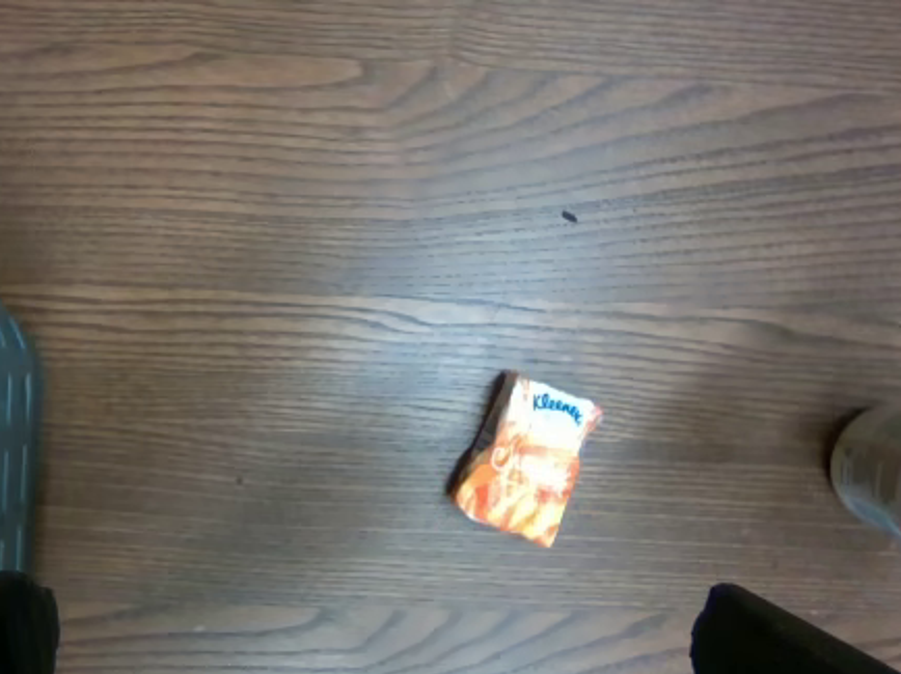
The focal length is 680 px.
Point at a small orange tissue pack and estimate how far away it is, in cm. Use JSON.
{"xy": [522, 463], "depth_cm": 32.3}
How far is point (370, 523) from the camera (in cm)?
35.2
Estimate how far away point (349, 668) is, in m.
0.353
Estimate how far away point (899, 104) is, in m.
0.362
